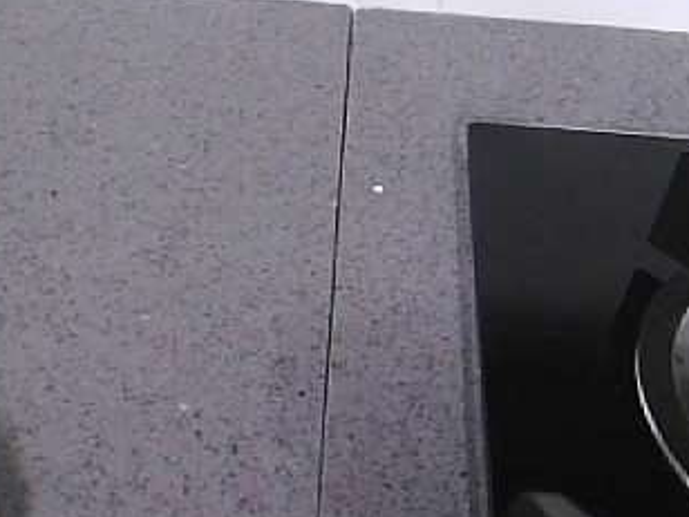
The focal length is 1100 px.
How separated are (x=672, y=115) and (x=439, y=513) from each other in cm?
29.0

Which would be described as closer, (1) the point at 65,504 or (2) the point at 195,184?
(1) the point at 65,504

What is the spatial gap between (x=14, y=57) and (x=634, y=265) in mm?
332

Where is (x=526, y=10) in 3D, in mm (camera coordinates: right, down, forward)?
(102, -140, 639)

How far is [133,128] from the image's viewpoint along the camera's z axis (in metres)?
0.539

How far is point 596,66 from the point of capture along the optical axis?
612 mm

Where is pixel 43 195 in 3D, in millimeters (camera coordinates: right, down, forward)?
(-138, -29, 497)

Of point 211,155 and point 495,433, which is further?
point 211,155

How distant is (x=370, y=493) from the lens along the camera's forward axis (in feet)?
1.269

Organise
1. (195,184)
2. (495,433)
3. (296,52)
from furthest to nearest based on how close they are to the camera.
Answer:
(296,52)
(195,184)
(495,433)

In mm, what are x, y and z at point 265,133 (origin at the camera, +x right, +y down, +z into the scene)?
(-39, -62, 543)

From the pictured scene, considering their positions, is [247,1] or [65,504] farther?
[247,1]

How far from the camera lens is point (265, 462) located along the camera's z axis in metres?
0.393

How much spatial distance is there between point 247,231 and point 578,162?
0.168m

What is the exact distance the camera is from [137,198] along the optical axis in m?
0.501

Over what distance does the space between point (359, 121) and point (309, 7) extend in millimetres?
108

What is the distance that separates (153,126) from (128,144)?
1.8cm

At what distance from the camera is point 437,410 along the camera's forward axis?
1.380ft

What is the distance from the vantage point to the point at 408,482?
0.393 m

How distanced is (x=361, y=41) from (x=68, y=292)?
0.241 meters

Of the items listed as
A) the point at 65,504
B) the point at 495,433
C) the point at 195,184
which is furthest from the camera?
the point at 195,184

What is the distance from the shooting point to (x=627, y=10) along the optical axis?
63.8cm

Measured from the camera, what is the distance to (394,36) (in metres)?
0.615
